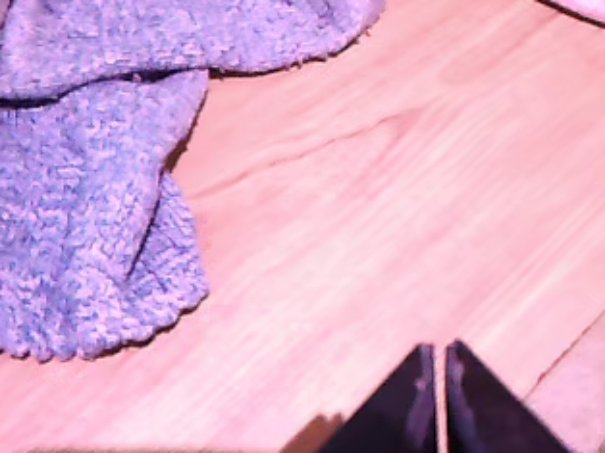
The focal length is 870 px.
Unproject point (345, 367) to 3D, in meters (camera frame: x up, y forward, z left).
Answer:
(-0.042, 0.263, -0.013)

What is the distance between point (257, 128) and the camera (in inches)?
11.92

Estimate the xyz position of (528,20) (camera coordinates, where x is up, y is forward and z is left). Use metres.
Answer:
(0.083, 0.339, -0.091)

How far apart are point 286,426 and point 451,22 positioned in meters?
0.17

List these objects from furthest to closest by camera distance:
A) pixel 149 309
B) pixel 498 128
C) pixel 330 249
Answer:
pixel 498 128, pixel 330 249, pixel 149 309

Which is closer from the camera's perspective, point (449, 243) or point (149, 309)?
point (149, 309)

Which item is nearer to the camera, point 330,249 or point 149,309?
point 149,309

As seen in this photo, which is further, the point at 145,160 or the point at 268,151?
the point at 268,151

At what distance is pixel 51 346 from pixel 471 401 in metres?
0.17

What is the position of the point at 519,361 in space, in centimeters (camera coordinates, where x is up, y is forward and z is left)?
(-4.2, 26.7, -6.7)

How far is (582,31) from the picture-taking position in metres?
0.34

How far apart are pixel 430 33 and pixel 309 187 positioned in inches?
3.42

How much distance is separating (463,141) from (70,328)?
0.14 meters

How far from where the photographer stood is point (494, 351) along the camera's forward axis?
0.27m

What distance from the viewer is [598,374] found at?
3.583 ft

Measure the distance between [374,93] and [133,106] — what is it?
0.09m

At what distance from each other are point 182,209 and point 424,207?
0.262ft

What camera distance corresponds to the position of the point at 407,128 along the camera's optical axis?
30.8 centimetres

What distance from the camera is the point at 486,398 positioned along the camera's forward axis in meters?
0.11

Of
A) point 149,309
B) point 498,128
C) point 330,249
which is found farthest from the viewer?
point 498,128

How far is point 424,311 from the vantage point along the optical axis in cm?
27.3

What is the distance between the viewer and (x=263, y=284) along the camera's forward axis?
0.27 metres

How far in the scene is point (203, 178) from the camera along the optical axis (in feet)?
0.95
